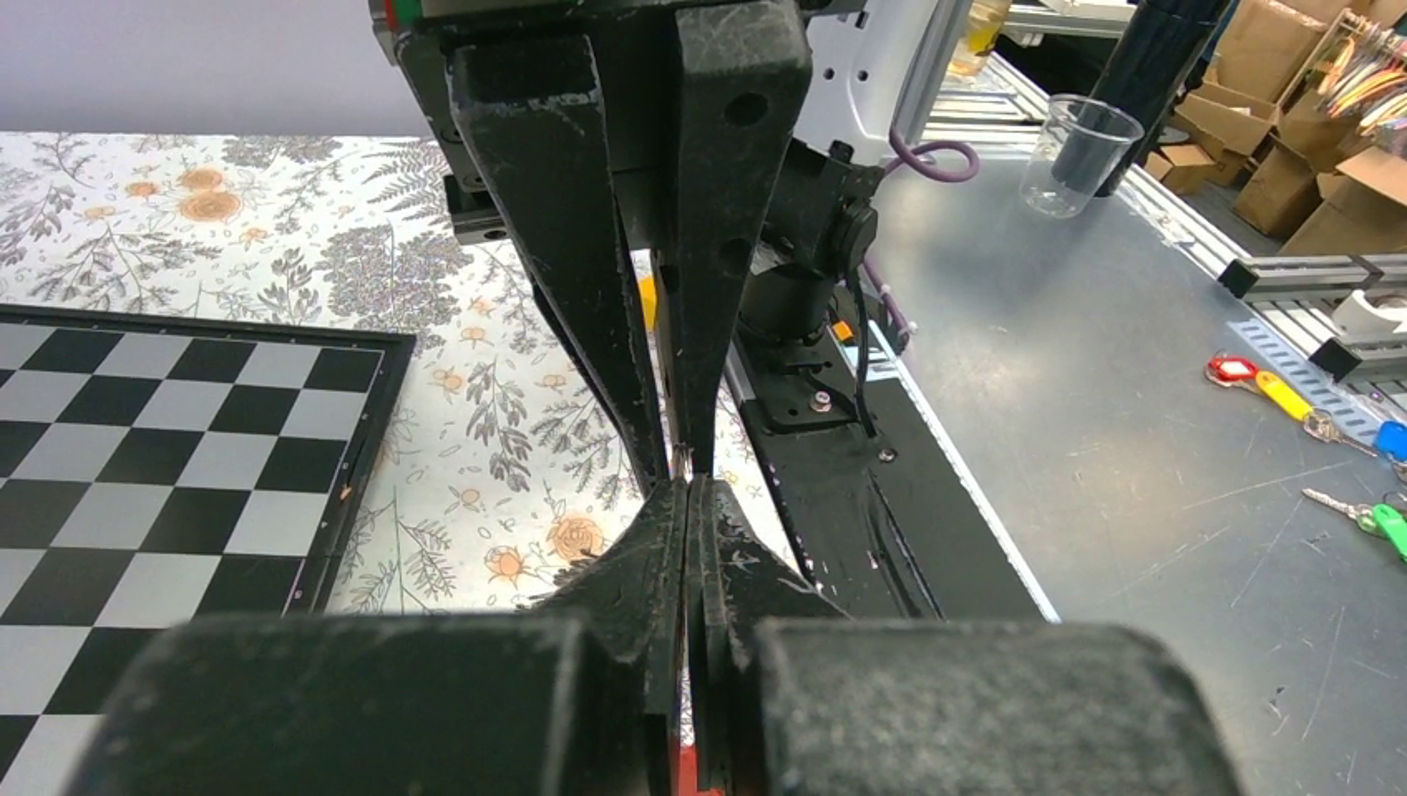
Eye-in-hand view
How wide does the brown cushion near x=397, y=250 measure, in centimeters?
Not in frame.

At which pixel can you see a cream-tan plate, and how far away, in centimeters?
Cream-tan plate not visible.

